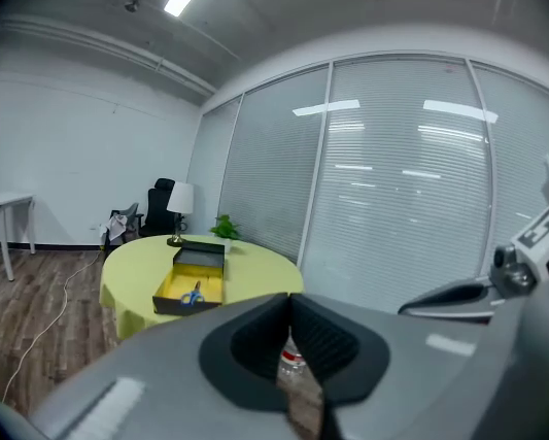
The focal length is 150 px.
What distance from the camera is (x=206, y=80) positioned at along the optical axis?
2287 mm

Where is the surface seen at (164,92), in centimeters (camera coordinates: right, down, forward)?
(-183.6, -206.7, 181.1)

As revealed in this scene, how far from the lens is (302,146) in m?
1.095

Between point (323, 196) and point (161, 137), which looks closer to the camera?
point (323, 196)

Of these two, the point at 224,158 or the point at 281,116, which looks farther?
the point at 224,158

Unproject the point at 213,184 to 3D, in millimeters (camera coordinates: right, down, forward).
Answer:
(-736, -420, 1797)

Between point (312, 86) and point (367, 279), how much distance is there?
1539 mm

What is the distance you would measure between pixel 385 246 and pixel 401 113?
83.8cm

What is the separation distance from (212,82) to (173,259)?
10.581 feet

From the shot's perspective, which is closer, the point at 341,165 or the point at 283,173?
the point at 341,165

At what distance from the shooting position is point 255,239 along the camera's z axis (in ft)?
4.382

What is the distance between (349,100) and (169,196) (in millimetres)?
2618

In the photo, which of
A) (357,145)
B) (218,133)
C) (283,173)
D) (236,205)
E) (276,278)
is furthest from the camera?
(218,133)

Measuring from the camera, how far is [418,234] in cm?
64.6

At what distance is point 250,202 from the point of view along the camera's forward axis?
4.565 feet

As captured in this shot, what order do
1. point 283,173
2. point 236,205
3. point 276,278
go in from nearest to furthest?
1. point 276,278
2. point 283,173
3. point 236,205

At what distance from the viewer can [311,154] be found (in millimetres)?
1047

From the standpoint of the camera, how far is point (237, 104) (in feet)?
5.416

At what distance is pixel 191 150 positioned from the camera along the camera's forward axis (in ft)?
7.991

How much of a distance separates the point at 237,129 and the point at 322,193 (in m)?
1.277

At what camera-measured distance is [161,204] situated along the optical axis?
214.0cm

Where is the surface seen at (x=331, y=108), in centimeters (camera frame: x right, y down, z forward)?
(41.1, -82.6, 95.6)

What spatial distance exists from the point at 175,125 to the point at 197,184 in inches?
47.85
